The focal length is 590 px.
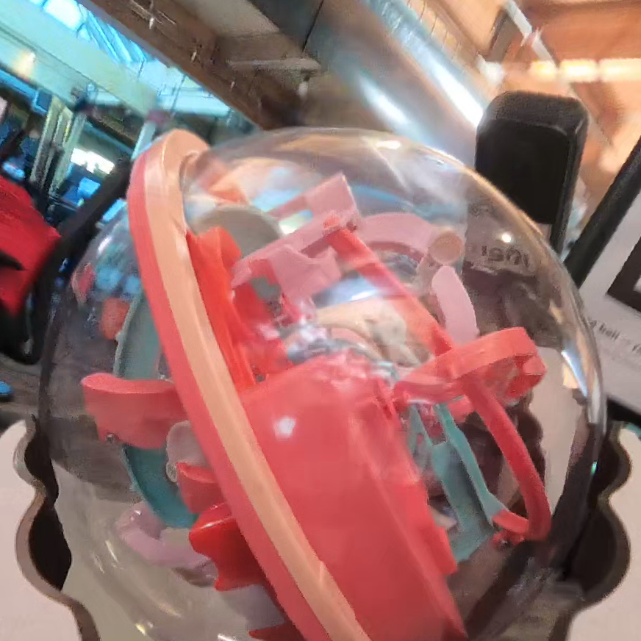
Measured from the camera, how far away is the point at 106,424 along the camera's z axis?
10.9 cm

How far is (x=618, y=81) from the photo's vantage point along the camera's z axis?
5.13 meters

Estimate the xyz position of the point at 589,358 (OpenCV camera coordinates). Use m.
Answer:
(0.056, 0.010, 0.124)

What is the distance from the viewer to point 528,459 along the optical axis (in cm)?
10.9

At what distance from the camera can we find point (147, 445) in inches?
4.14

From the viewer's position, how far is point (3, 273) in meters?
1.65

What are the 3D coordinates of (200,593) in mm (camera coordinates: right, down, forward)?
(-22, 52, 102)

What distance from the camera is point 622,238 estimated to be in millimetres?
568

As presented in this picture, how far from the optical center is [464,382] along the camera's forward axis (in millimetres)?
108

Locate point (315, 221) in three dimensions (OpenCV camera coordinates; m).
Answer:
(-0.001, -0.016, 0.121)

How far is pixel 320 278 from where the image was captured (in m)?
0.12

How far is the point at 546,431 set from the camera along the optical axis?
0.11 meters
